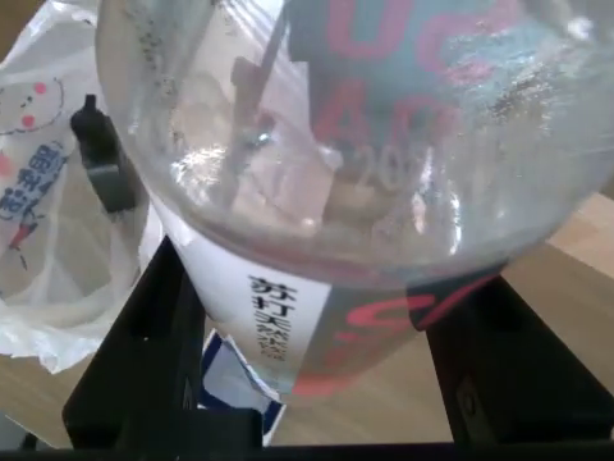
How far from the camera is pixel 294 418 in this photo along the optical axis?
17.82 inches

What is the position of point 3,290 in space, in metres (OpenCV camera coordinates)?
(-0.315, 0.062, 0.406)

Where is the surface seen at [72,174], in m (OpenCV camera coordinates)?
(-0.289, -0.069, 0.490)

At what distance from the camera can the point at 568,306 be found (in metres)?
0.591

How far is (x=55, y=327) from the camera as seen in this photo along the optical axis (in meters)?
0.355

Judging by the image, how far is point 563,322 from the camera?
1.907 ft

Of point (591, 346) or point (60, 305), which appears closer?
point (60, 305)

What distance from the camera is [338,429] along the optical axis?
46.2 centimetres

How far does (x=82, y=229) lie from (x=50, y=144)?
0.404 ft

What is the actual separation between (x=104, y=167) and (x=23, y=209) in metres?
0.144

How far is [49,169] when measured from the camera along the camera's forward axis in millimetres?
488

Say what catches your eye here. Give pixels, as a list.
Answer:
- bottle (375,167)

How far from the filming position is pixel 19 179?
0.475 metres

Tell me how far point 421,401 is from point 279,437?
0.563ft

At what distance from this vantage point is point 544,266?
1.998ft

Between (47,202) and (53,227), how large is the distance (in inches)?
1.31
